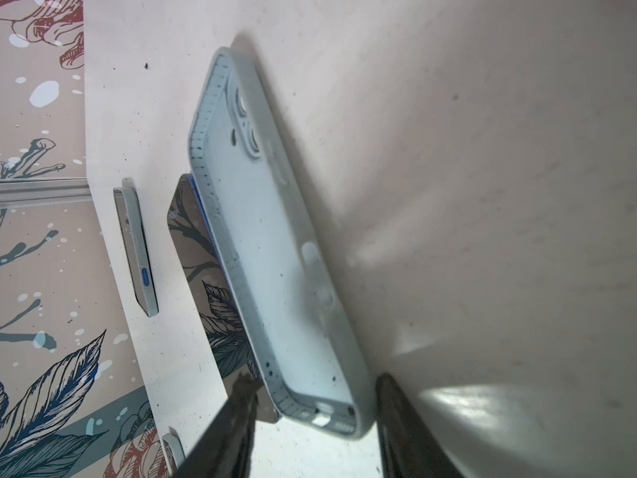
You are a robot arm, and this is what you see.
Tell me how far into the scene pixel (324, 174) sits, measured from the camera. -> About 9.7 cm.
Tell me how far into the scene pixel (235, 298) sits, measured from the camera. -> About 15.0 cm.
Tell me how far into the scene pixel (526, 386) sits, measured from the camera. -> About 6.5 cm.
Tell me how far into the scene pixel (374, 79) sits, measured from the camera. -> About 7.7 cm.
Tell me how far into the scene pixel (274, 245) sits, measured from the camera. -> About 12.1 cm.
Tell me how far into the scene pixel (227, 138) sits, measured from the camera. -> About 13.4 cm.
